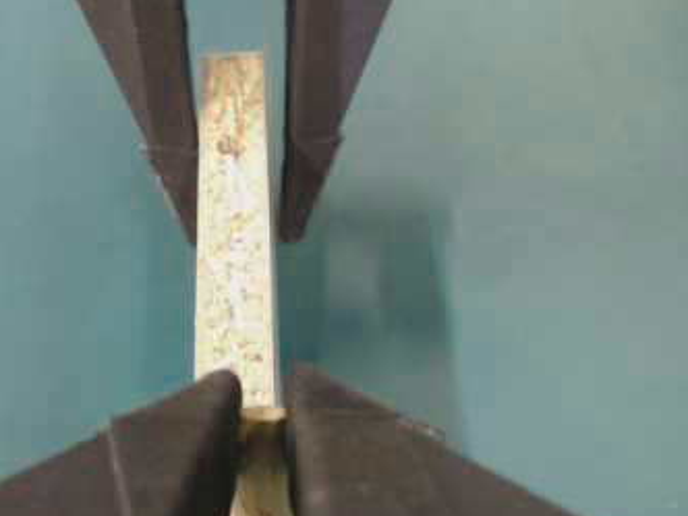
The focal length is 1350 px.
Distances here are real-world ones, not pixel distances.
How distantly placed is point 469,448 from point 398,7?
0.632 feet

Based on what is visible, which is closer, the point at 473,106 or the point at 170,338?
the point at 170,338

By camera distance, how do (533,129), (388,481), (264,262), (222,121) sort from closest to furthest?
(388,481) < (264,262) < (222,121) < (533,129)

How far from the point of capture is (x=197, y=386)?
144 mm

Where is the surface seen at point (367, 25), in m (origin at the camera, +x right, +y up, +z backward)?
(0.005, 0.048, -0.285)

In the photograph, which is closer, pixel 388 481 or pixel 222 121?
pixel 388 481

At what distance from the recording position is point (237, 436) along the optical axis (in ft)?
0.495

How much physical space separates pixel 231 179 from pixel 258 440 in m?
0.163

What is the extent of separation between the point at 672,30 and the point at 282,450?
32.5cm

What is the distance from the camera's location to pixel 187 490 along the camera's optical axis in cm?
11.5

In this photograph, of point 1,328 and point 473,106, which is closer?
point 1,328

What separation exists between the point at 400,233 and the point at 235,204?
0.077m

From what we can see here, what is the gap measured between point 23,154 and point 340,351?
12.6 cm

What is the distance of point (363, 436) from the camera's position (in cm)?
12.2

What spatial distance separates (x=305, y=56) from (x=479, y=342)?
9.2 cm

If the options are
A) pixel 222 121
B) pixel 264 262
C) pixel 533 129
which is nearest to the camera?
pixel 264 262

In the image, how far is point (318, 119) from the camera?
0.982 ft

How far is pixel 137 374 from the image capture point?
33.3cm

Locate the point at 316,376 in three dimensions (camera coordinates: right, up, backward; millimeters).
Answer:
(-3, -13, -148)

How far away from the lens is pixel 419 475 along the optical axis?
0.361ft

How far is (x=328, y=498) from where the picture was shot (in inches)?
4.19

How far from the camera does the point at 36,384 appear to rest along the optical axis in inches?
13.01

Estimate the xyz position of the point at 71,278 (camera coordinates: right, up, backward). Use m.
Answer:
(-0.073, -0.005, -0.359)
